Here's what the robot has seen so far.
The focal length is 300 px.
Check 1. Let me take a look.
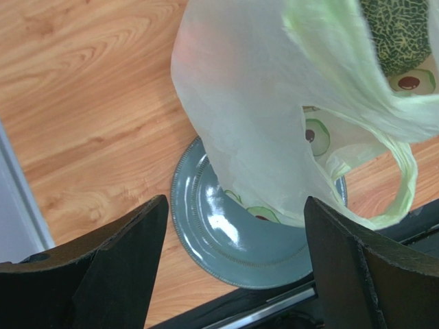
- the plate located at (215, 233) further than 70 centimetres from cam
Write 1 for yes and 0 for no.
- 0
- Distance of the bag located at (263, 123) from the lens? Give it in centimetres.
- 26.1 centimetres, roughly.
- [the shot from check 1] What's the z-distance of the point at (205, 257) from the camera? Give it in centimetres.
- It's about 37.9 centimetres away.
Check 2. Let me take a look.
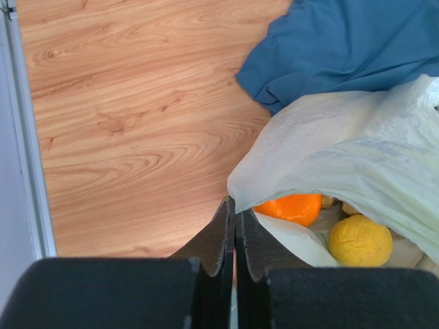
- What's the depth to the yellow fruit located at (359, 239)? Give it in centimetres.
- Depth: 30.2 centimetres.
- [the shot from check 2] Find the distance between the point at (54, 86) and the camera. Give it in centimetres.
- The camera is 42.6 centimetres from the point at (54, 86).
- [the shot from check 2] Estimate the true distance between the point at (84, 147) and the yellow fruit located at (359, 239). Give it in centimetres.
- Somewhere around 36.2 centimetres.
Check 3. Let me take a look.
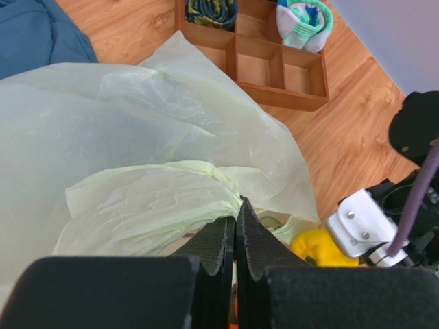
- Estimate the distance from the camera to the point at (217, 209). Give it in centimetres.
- About 12.8 centimetres from the camera.
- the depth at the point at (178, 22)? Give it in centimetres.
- Maybe 45.4 centimetres.
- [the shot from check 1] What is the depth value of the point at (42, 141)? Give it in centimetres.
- That's 41.3 centimetres.
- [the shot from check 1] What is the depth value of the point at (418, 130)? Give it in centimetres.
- About 14.2 centimetres from the camera.
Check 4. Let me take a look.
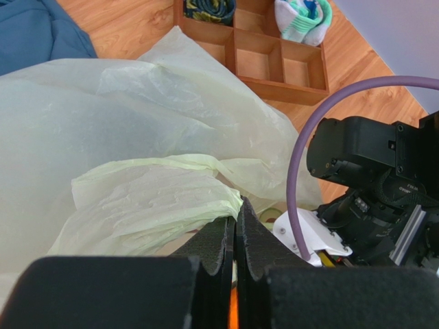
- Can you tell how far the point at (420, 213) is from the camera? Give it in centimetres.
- About 56.5 centimetres.
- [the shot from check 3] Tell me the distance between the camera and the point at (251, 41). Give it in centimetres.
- It's about 48.6 centimetres away.
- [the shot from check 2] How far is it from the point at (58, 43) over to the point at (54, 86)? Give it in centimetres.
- About 6.2 centimetres apart.
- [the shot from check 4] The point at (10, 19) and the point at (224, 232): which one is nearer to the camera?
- The point at (224, 232) is closest.
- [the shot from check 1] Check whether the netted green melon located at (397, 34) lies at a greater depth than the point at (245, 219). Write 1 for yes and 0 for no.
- 0
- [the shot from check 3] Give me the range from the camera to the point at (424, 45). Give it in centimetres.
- Estimated at 59.1 centimetres.
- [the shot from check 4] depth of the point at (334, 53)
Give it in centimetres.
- Maybe 59.7 centimetres.
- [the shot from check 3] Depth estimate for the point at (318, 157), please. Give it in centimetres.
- Somewhere near 52.5 centimetres.
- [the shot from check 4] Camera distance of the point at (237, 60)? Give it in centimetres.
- Its depth is about 46.1 centimetres.
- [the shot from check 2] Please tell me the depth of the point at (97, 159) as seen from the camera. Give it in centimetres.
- Looks like 40.9 centimetres.
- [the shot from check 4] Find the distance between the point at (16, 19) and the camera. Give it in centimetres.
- That's 37.2 centimetres.
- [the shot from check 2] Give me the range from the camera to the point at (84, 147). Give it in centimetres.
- It's roughly 41.2 centimetres from the lens.
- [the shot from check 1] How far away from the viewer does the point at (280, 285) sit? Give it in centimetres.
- It's 36.7 centimetres away.
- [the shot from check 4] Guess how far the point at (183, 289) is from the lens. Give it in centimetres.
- Around 3.2 centimetres.
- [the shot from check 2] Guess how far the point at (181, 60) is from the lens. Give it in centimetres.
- Depth: 42.1 centimetres.
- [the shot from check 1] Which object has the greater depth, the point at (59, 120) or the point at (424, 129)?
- Probably the point at (59, 120).
